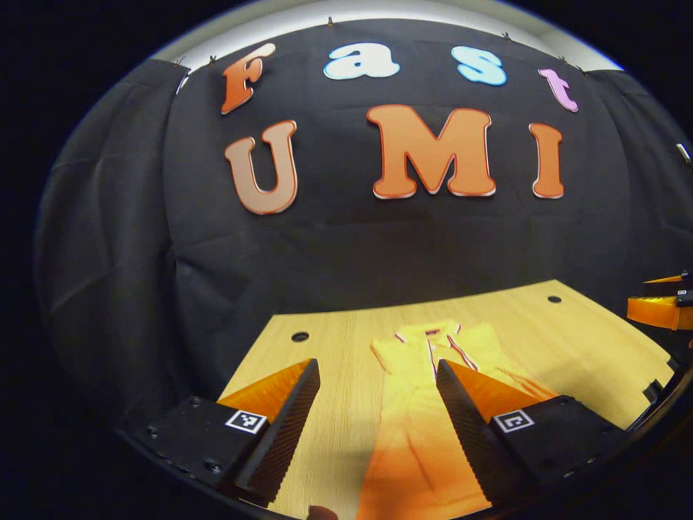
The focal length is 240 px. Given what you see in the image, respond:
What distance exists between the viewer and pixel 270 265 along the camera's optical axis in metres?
0.741

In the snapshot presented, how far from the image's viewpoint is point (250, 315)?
0.802 m

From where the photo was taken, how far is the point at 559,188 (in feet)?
1.736

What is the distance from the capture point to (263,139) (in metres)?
0.588

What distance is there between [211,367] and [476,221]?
3.705 feet

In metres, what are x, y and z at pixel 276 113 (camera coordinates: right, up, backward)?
(-0.237, 0.514, -0.564)

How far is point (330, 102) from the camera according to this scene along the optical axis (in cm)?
54.0

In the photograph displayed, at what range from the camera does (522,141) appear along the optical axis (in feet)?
1.624

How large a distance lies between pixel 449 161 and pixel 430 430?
0.730 meters

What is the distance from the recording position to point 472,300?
693 millimetres

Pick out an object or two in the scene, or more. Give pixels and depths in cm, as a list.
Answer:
- tabletop [341,339]: 60.9 cm

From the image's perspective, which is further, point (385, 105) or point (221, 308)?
point (221, 308)

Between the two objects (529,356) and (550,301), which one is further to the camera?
(550,301)

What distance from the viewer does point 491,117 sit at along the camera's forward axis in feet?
1.581

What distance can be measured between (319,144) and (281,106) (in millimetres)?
222

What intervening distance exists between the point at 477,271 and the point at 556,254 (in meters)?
0.402

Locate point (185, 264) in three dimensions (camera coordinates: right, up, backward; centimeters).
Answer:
(-60.0, -1.6, -70.6)

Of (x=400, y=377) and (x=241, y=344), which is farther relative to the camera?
(x=241, y=344)
